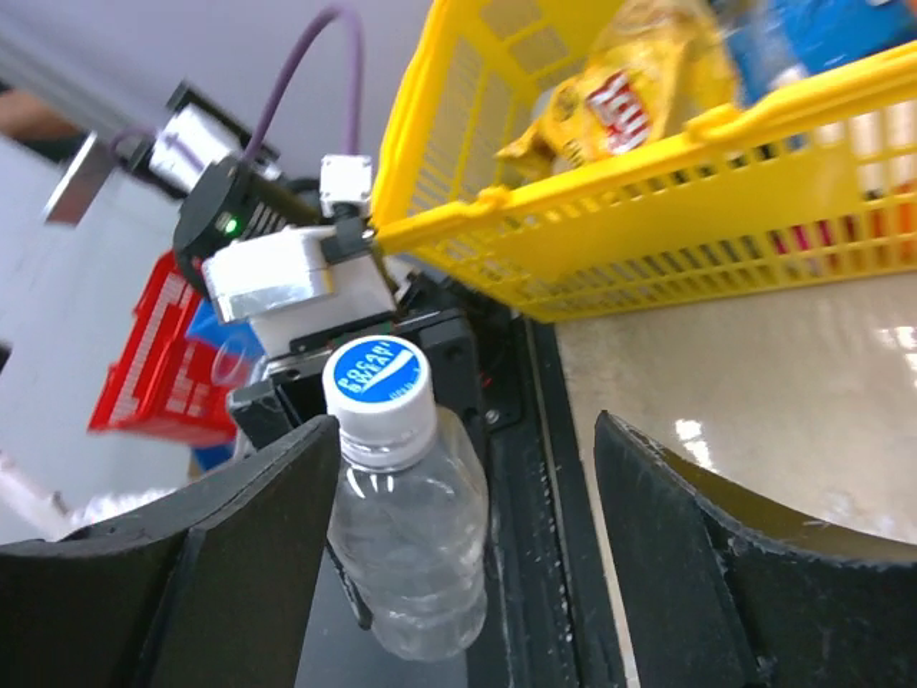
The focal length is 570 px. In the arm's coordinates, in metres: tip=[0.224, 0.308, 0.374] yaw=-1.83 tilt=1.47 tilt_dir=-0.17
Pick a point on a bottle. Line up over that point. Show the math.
Bottle: at (409, 515)
Going straight down, the gripper lands at: (790, 594)
Gap right in the picture ≈ -0.043 m
Gap up in the picture ≈ -0.012 m, after correcting for the viewing angle (in raw pixels, the point is above the landing spot)
Picture right, in the arm's axes = (cos(yaw), sin(yaw)) = (cos(-1.83), sin(-1.83)) = (-0.256, -0.967)
Picture up, in the arm's axes = (-sin(yaw), cos(yaw)) = (0.967, -0.256)
Move = gap right × picture right + gap up × picture up = -0.043 × (-0.256, -0.967) + (-0.012) × (0.967, -0.256) = (-0.001, 0.045) m
Goal = tip + move = (0.224, 0.308) + (-0.001, 0.045) = (0.223, 0.353) m
Distance to move = √((-0.001)² + 0.045²) = 0.045 m
Already lined up (within 0.02 m)? 0.045 ≥ 0.02, so no
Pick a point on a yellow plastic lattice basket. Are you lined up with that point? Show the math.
Yellow plastic lattice basket: at (788, 192)
Going straight down, the gripper lands at: (790, 594)
Gap right in the picture ≈ 0.090 m
Gap up in the picture ≈ 0.201 m
Picture right, in the arm's axes = (cos(yaw), sin(yaw)) = (cos(-1.83), sin(-1.83)) = (-0.256, -0.967)
Picture up, in the arm's axes = (-sin(yaw), cos(yaw)) = (0.967, -0.256)
Move = gap right × picture right + gap up × picture up = 0.090 × (-0.256, -0.967) + 0.201 × (0.967, -0.256) = (0.171, -0.138) m
Goal = tip + move = (0.224, 0.308) + (0.171, -0.138) = (0.395, 0.170) m
Distance to move = √(0.171² + (-0.138)²) = 0.220 m
Lined up (within 0.02 m)? 0.220 ≥ 0.02, so no
